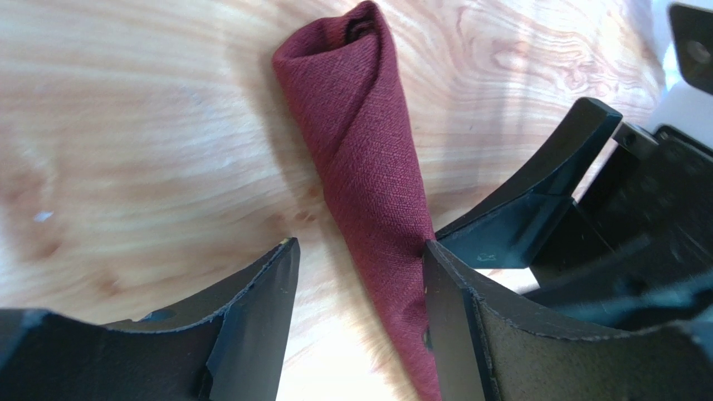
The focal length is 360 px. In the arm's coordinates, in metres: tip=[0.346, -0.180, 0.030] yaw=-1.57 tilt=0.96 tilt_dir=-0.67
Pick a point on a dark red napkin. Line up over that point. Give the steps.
Dark red napkin: at (335, 59)
Going straight down, the gripper lands at: (356, 248)
Error right in the picture ≈ -0.017 m
Error up in the picture ≈ 0.072 m
Picture right, in the arm's axes = (cos(yaw), sin(yaw)) = (cos(-1.57), sin(-1.57)) = (0.001, -1.000)
Picture up, in the arm's axes = (-sin(yaw), cos(yaw)) = (1.000, 0.001)
Move = error right × picture right + error up × picture up = -0.017 × (0.001, -1.000) + 0.072 × (1.000, 0.001) = (0.072, 0.017) m
Target = tip + move = (0.346, -0.180) + (0.072, 0.017) = (0.418, -0.163) m
Distance to move = √(0.072² + 0.017²) = 0.074 m
Lined up to begin with (within 0.02 m)? 0.074 ≥ 0.02, so no
